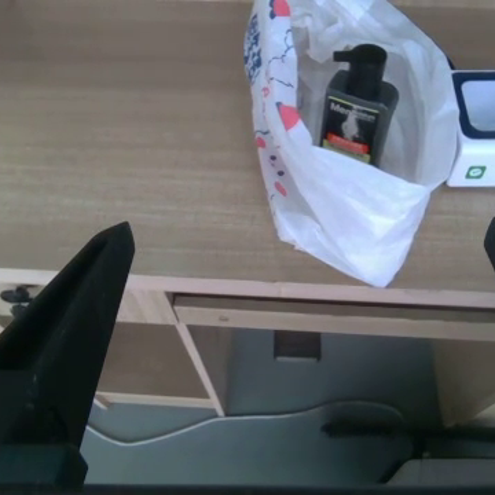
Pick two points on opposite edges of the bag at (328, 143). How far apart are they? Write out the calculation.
Real size ≈ 18.9 cm
Opposite edges: (256, 143), (455, 143)
Apparent size = 455 − 256 = 199 px
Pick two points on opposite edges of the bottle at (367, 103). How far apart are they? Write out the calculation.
Real size ≈ 5.9 cm
Opposite edges: (325, 95), (393, 108)
Apparent size = √((393 − 325)² + (108 − 95)²) = 69 px
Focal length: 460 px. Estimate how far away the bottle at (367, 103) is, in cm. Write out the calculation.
Distance from the camera = focal length × real size ÷ apparent size = 460 × 5.9 ÷ 69 = 39.3 cm
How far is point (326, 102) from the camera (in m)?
0.409
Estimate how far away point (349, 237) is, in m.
0.347
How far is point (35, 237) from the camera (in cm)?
43.1
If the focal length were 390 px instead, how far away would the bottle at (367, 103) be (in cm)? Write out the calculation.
Distance from the camera = focal length × real size ÷ apparent size = 390 × 5.9 ÷ 69 = 33.3 cm
